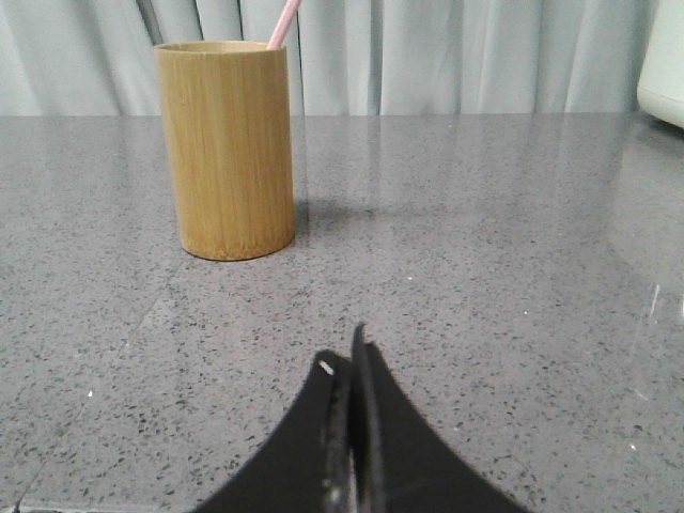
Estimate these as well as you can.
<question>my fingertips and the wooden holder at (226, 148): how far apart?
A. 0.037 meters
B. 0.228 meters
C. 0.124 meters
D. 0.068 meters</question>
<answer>B.</answer>
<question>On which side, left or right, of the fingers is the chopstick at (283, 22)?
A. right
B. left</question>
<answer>B.</answer>
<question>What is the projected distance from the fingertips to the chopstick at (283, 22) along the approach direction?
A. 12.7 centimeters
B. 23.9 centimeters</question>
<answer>B.</answer>
